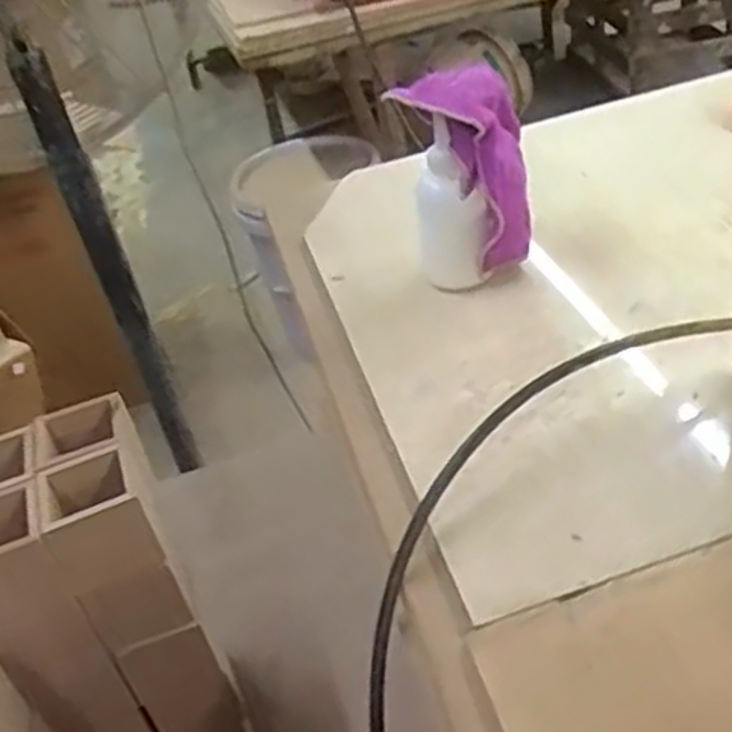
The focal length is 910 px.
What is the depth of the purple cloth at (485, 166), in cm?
73.6
